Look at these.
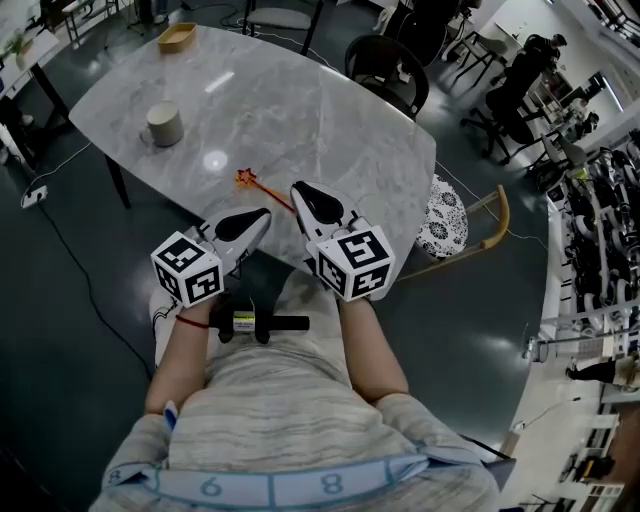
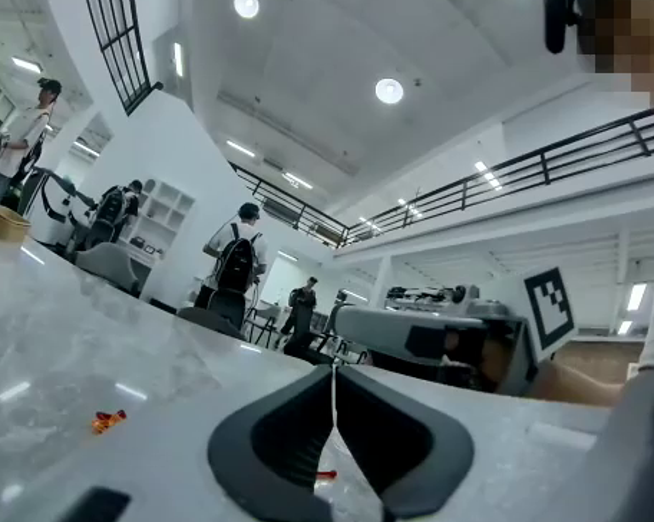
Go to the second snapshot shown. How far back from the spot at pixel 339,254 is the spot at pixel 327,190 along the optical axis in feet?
5.8
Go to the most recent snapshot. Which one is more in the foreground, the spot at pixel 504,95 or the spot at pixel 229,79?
spot at pixel 504,95
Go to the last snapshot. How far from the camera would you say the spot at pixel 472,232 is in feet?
8.5
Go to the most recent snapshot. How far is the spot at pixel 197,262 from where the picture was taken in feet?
10.9
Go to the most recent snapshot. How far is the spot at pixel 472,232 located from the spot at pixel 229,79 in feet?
22.9
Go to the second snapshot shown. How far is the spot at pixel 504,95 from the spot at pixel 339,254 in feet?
17.4
